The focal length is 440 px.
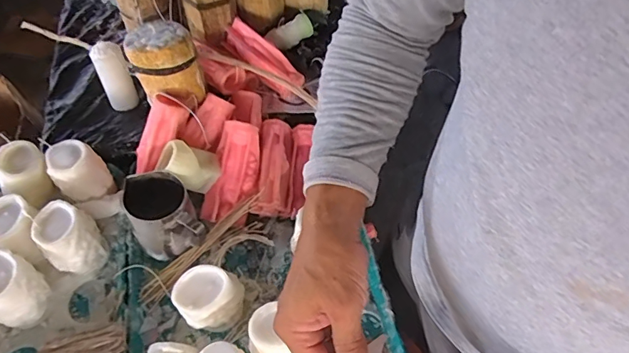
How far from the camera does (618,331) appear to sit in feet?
0.820

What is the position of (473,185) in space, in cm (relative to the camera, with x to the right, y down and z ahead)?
(10.4, 0.6, 28.8)

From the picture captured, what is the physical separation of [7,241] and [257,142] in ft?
1.135

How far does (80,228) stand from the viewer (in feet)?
1.891

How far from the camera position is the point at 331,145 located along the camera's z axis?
1.270 feet

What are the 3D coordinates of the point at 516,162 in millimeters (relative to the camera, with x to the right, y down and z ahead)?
(118, -8, 259)

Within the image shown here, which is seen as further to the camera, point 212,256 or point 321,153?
point 212,256

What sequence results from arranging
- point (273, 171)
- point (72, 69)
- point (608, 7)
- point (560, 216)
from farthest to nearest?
1. point (72, 69)
2. point (273, 171)
3. point (560, 216)
4. point (608, 7)

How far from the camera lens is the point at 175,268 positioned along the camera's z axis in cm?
62.8

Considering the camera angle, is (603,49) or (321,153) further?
(321,153)

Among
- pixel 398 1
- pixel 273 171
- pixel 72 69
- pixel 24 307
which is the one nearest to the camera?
pixel 398 1

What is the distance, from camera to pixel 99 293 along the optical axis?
0.616m

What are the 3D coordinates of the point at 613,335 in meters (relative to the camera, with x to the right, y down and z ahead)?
(0.171, 0.091, 0.253)

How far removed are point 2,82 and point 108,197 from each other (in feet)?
2.117

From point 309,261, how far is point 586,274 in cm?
18.0

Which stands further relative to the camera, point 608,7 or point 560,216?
point 560,216

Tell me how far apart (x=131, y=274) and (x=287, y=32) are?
1.554 feet

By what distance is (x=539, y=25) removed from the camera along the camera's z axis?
215 mm

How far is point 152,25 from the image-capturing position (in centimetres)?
63.9

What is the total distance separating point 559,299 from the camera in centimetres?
26.5

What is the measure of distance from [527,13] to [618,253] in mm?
130

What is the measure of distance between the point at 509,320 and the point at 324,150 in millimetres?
192

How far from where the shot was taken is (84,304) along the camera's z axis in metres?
0.609
